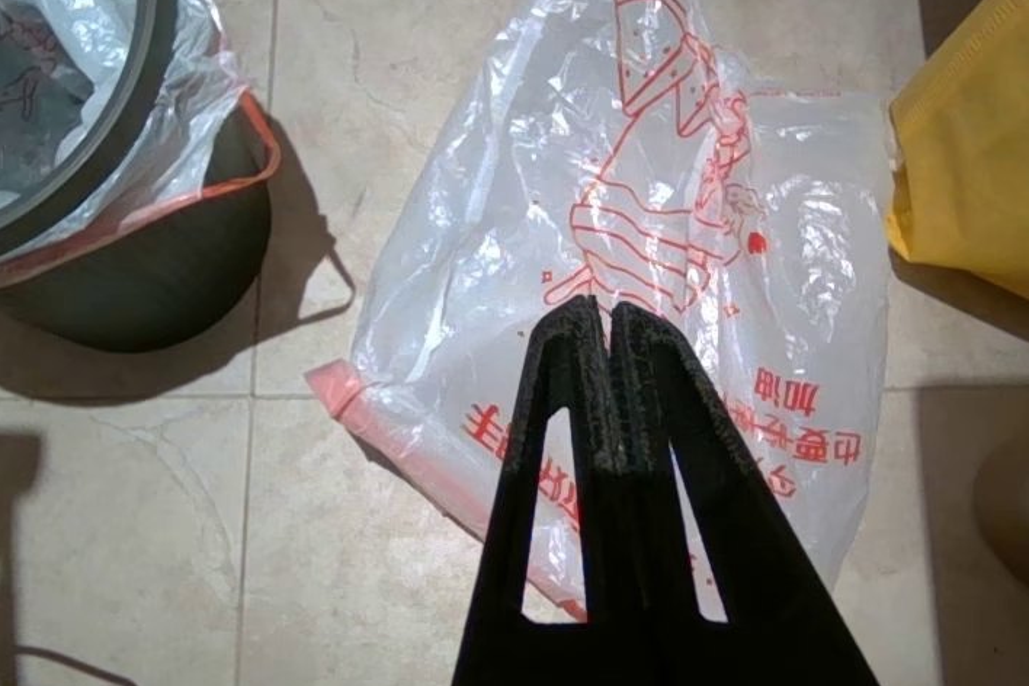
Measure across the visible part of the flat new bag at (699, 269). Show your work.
True span ≈ 32.8 cm
Opposite edges: (444, 130), (884, 371)
Span in the image = √((884 − 444)² + (371 − 130)²) = 502 px
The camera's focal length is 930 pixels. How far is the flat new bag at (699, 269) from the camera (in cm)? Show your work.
Depth = focal length × true span / span in the image = 930 × 32.8 / 502 = 60.8 cm
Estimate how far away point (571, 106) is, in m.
0.626
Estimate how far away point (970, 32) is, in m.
0.574
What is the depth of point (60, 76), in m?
0.580
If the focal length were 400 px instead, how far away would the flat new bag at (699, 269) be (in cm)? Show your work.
Depth = focal length × true span / span in the image = 400 × 32.8 / 502 = 26.1 cm
